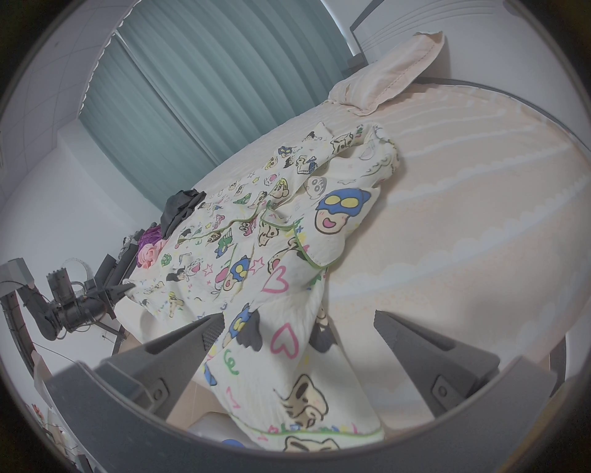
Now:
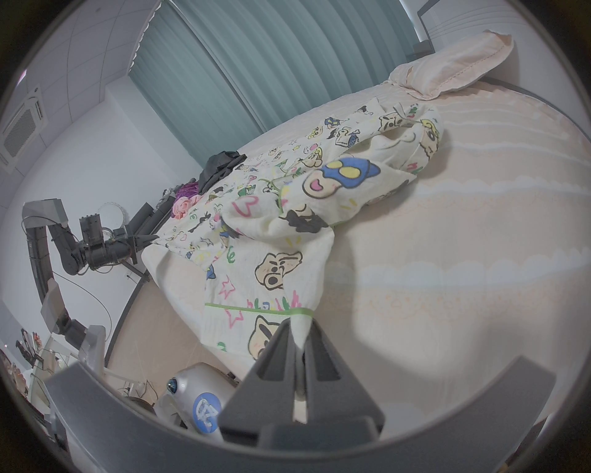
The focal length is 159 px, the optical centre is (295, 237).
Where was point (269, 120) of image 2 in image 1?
[220, 151]
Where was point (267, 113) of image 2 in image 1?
[217, 144]
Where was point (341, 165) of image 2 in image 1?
moved
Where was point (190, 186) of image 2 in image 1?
[152, 231]
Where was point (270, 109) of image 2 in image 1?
[219, 140]
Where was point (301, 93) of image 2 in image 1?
[248, 121]
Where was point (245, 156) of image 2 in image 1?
[204, 193]
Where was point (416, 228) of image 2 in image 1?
[384, 238]
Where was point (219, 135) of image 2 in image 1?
[172, 174]
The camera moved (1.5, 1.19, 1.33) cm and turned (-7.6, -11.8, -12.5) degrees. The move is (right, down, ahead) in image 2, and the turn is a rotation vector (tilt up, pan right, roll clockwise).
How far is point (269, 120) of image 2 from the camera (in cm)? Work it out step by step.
Same point in image 1: (220, 151)
Lens distortion: too large to triangulate
Depth ≈ 148.9 cm
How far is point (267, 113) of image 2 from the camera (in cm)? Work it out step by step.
Same point in image 1: (217, 144)
Lens distortion: too large to triangulate
Depth ≈ 142.3 cm
